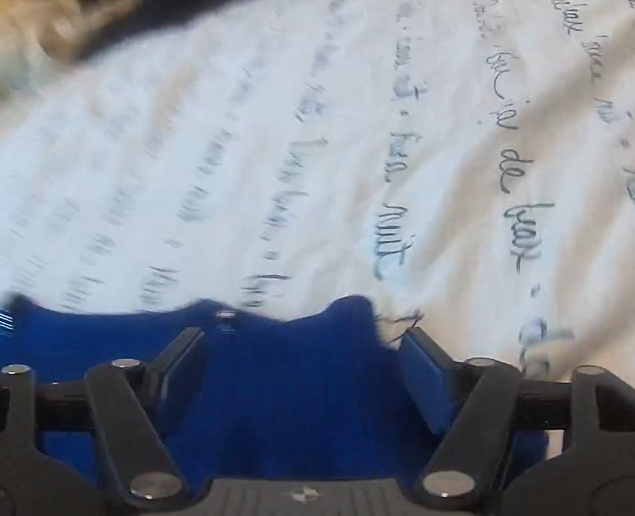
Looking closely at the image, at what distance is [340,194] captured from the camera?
0.273m

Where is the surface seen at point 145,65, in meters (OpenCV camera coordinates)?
(-0.196, -0.218, 0.518)

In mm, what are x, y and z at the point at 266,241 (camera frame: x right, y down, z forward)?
(-27, -9, 271)

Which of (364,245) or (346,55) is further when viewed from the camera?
(346,55)

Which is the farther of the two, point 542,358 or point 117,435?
point 542,358

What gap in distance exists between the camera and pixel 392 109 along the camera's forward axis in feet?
0.997

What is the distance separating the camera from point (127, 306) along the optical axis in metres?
0.279

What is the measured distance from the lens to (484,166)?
0.243 m

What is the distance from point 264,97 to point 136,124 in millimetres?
133

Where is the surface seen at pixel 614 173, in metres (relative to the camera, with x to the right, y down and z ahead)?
(0.145, -0.039, 0.211)

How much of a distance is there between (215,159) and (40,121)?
0.360 meters

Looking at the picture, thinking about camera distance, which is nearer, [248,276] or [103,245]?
[248,276]

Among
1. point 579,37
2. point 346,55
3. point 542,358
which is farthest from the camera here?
point 346,55

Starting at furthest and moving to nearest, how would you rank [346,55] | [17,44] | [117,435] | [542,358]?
[17,44] → [346,55] → [542,358] → [117,435]

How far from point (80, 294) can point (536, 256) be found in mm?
268

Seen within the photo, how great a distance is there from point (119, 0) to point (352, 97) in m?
0.570

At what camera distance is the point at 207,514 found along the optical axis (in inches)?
2.12

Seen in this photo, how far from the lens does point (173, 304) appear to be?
0.874 ft

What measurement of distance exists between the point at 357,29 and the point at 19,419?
1.321 feet

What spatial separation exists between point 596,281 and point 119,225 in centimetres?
29.6

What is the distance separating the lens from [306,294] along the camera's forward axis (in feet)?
0.776

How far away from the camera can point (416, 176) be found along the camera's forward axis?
0.259m

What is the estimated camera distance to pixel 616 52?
260 millimetres
